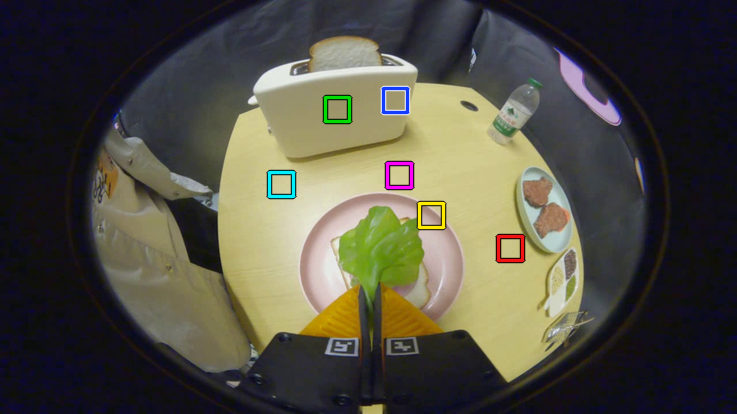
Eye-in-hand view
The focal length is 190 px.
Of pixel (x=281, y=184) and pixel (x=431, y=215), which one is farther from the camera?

Of pixel (x=431, y=215) and pixel (x=281, y=184), the one sitting further away is pixel (x=281, y=184).

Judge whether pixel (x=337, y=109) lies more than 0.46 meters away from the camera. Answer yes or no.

No

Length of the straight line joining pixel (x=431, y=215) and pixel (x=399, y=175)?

Pixel (x=431, y=215) and pixel (x=399, y=175) are 0.102 meters apart.

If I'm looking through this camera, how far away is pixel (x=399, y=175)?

From the lens, pixel (x=399, y=175) is about 0.304 meters away.

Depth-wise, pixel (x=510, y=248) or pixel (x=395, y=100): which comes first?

Of pixel (x=510, y=248) and pixel (x=395, y=100), the shallower in depth is pixel (x=395, y=100).

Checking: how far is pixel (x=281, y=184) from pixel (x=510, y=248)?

The real-world distance between pixel (x=281, y=184) and pixel (x=510, y=248) is approximately 0.413 meters.

